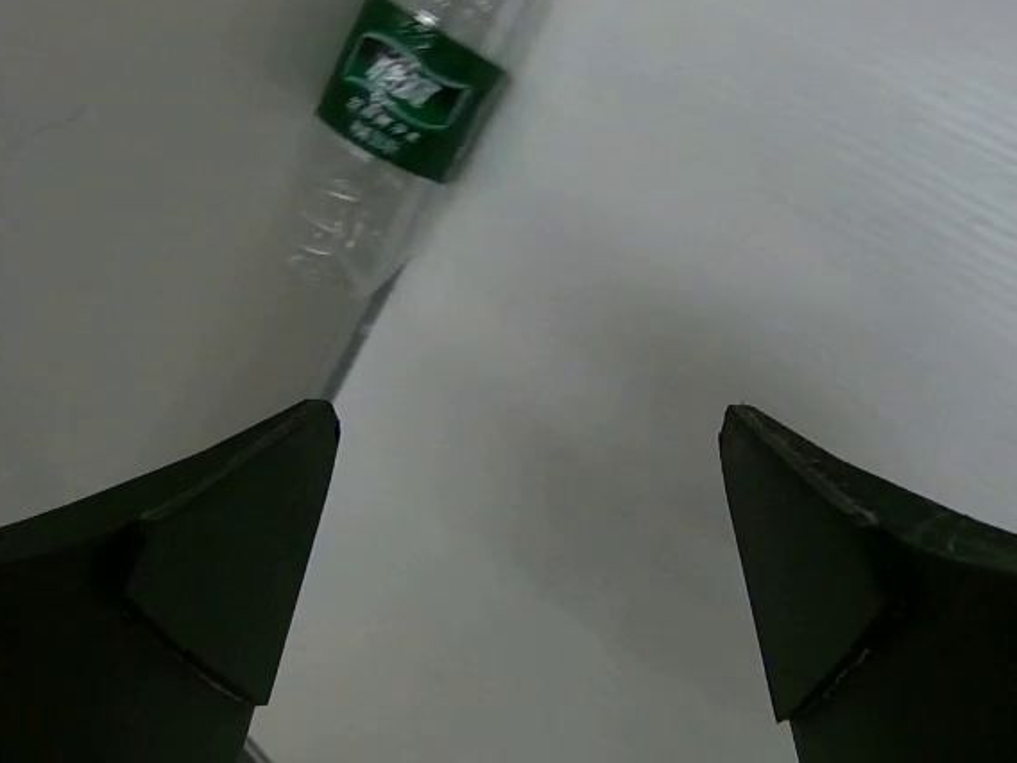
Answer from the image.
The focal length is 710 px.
object width the green label = 6.1 centimetres.
the green label camera range = 27.2 centimetres.
